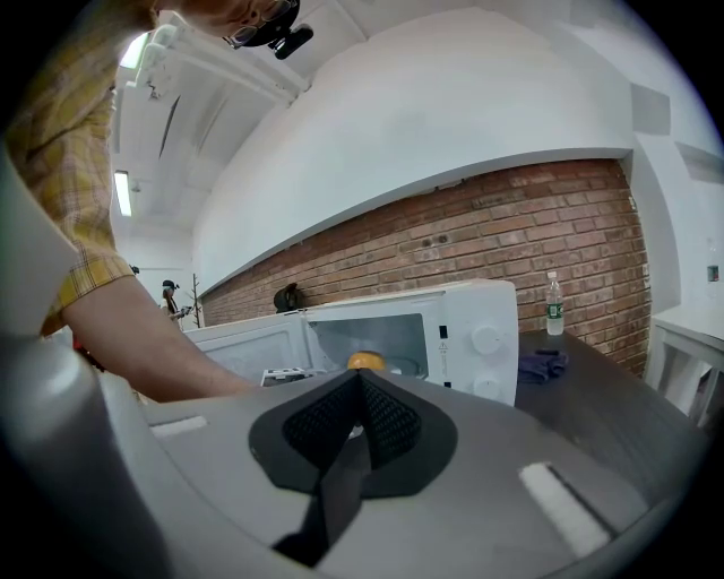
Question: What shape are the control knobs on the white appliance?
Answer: The knobs are round.

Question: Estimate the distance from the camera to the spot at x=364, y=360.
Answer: Looks like 385 mm.

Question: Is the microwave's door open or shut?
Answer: The microwave's door is open.

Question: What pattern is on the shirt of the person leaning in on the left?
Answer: Plaid checks

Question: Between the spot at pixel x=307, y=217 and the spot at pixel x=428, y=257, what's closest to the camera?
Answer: Should be the spot at pixel x=428, y=257.

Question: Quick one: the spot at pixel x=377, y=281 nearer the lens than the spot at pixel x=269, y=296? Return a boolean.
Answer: True

